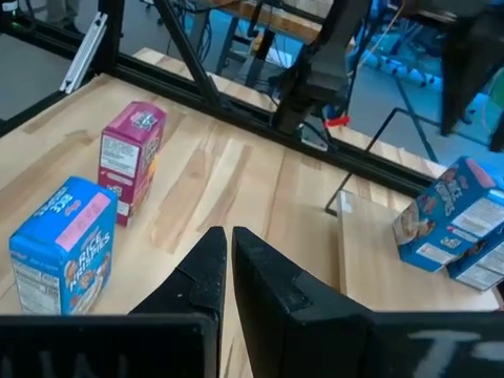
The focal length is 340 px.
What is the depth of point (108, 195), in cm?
25.8
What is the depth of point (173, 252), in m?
0.392
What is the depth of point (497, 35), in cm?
23.4
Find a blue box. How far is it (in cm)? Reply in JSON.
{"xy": [464, 206], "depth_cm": 34.8}
